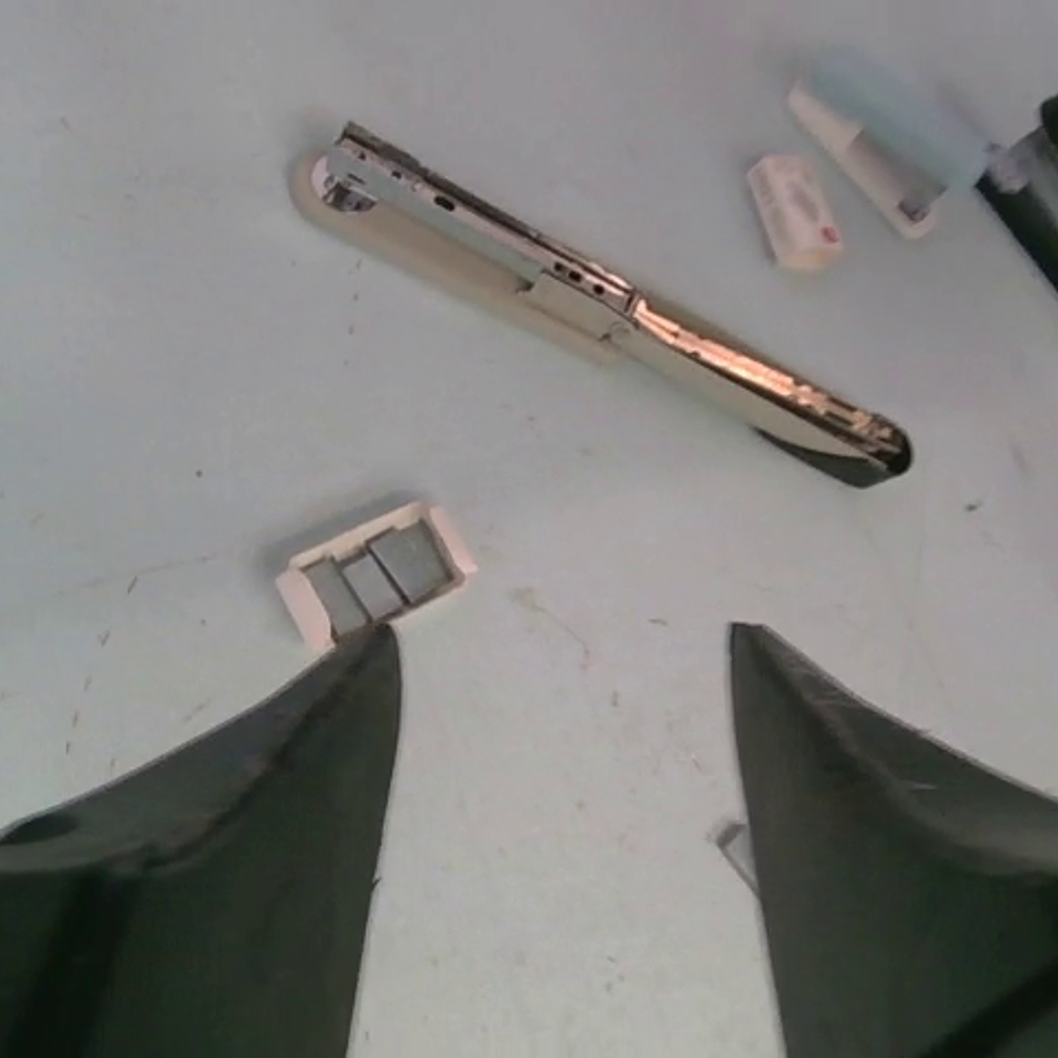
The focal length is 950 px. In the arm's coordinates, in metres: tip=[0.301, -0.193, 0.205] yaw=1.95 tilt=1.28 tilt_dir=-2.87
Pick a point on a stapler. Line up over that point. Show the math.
Stapler: pixel (378, 199)
Spot straight below the gripper: (368, 789)
Error right in the picture ≈ -0.016 m
Error up in the picture ≈ 0.226 m
Picture right, in the arm's axes = (cos(yaw), sin(yaw)) = (cos(1.95), sin(1.95)) = (-0.370, 0.929)
Picture up, in the arm's axes = (-sin(yaw), cos(yaw)) = (-0.929, -0.370)
Move = error right · picture right + error up · picture up = -0.016 · (-0.370, 0.929) + 0.226 · (-0.929, -0.370) = (-0.204, -0.098) m
Target = tip + move = (0.301, -0.193) + (-0.204, -0.098) = (0.097, -0.291) m
Length of the move = √((-0.204)² + (-0.098)²) = 0.226 m
Lined up before moving (within 0.02 m)? 0.226 ≥ 0.02, so no
